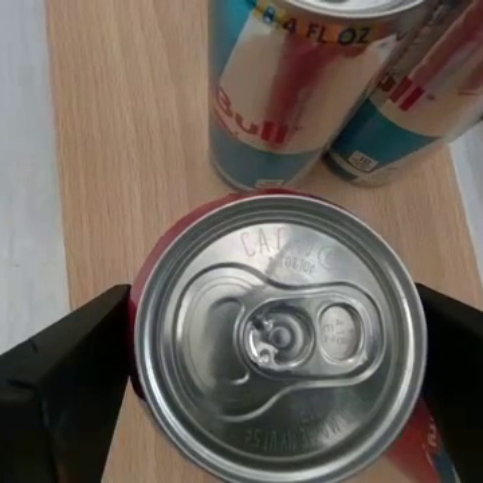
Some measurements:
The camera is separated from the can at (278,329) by 8.9 cm.
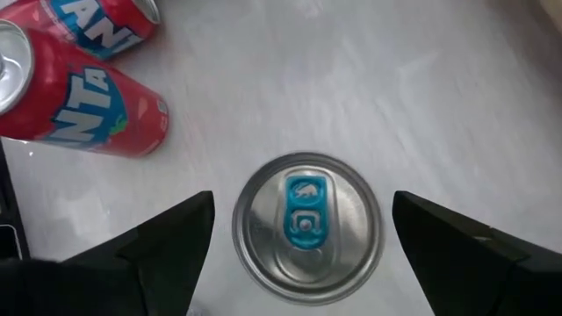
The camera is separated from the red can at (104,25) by 22.9 cm.
